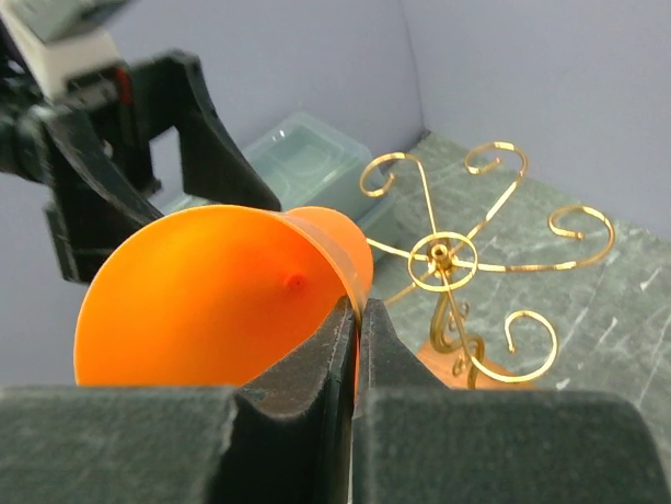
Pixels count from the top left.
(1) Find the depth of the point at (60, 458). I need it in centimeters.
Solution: About 3.3 centimeters
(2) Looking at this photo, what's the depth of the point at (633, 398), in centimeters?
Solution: About 54.7 centimeters
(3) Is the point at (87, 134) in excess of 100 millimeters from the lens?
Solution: Yes
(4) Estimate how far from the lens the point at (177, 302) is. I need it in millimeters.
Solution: About 161 millimeters
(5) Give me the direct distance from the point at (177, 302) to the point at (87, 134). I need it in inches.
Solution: About 5.1 inches
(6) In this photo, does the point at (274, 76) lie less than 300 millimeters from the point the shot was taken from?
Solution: No
